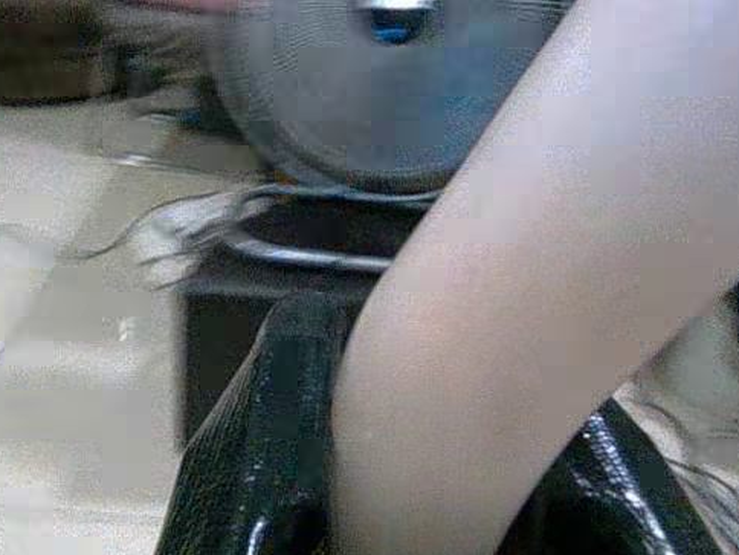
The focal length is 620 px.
Which is farther from the spot the photo was taken from, the fan at (x=387, y=37) or pixel (x=359, y=473)?
fan at (x=387, y=37)
What is the distance between the camera and pixel (x=492, y=12) in m? Digits only.
0.735
What distance separates pixel (x=72, y=506) from the fan at (x=387, y=37) in m? Digits only.
0.708
